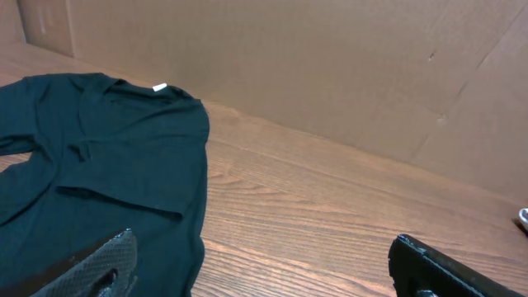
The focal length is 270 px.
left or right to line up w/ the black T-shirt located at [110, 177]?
left
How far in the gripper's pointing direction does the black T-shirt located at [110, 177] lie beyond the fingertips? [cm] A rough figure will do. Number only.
19
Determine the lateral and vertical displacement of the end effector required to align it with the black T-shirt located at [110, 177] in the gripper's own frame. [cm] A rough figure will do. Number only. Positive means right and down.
-17, 9
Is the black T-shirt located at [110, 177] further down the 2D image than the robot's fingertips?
no
